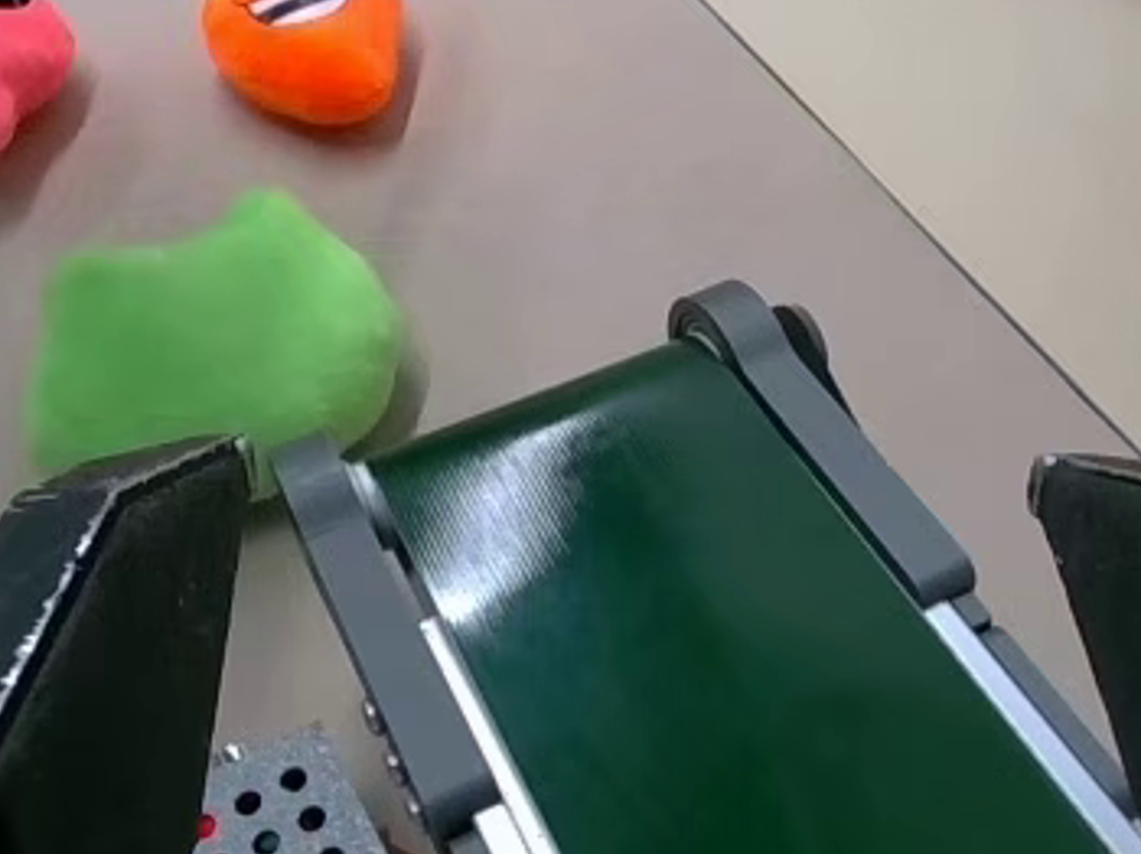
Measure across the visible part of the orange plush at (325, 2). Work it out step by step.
True size ≈ 6.8 cm
Endpoints: (202, 7), (401, 0)
Apparent size = √((401 - 202)² + (7 - 0)²) = 199 px
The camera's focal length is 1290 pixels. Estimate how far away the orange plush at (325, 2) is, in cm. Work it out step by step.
Depth = focal length · true size / apparent size = 1290 · 6.8 / 199 = 44.1 cm
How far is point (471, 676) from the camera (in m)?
0.240
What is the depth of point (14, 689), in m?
0.061
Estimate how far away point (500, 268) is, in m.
0.403
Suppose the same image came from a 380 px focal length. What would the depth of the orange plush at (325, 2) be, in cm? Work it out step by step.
Depth = focal length · true size / apparent size = 380 · 6.8 / 199 = 13.0 cm
